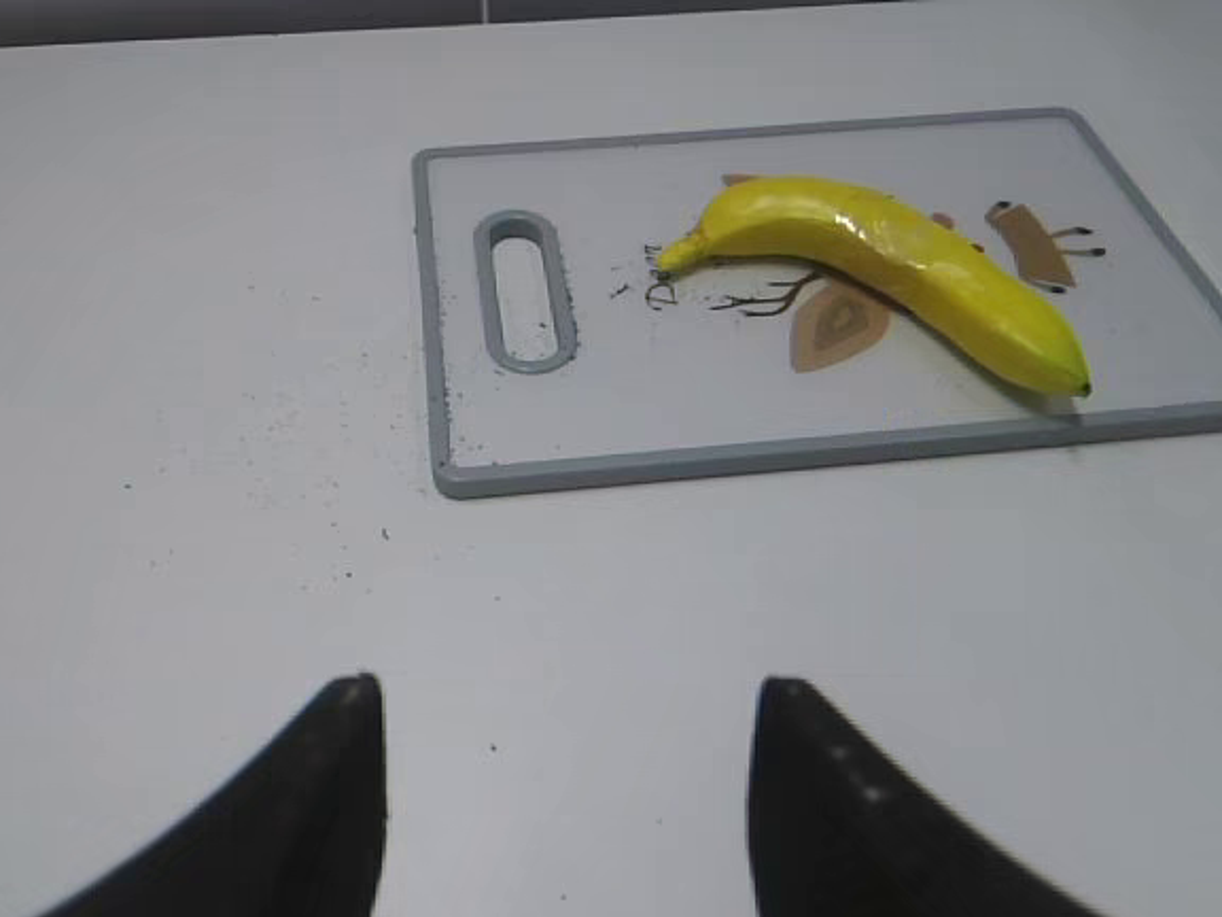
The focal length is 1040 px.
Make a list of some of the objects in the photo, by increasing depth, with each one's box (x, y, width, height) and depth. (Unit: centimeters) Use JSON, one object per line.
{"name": "gray cutting board", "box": [414, 110, 808, 387], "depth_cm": 44.6}
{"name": "yellow banana", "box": [658, 176, 432, 221], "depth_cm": 46.1}

